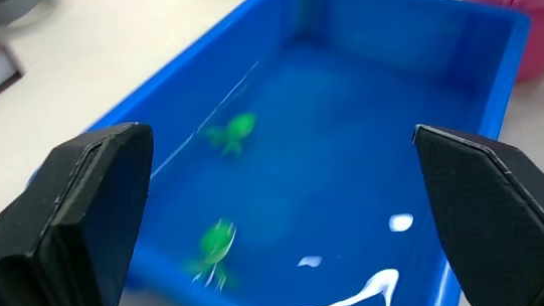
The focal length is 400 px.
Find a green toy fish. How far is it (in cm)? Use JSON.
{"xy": [238, 128], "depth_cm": 29.5}
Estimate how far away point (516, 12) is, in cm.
28.6
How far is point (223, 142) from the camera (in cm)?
28.9
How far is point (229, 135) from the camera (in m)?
0.293
